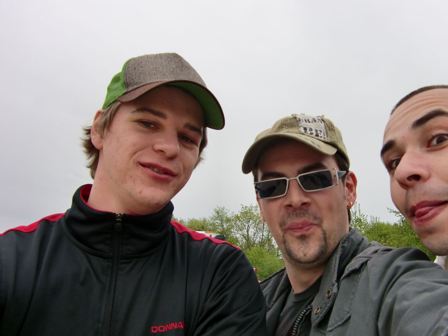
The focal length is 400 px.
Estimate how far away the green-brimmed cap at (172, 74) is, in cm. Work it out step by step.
Edge pixels: (104, 99), (225, 121)
Real span ~ 20.7 cm
Span in the image = sqrt((225 - 104)**2 + (121 - 99)**2) = 123 px
Distance from the camera = focal length * real span / span in the image = 400 * 20.7 / 123 = 67.3 cm
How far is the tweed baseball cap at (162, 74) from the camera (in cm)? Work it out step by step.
Edge pixels: (105, 97), (225, 119)
Real span ~ 20.6 cm
Span in the image = sqrt((225 - 105)**2 + (119 - 97)**2) = 122 px
Distance from the camera = focal length * real span / span in the image = 400 * 20.6 / 122 = 67.5 cm
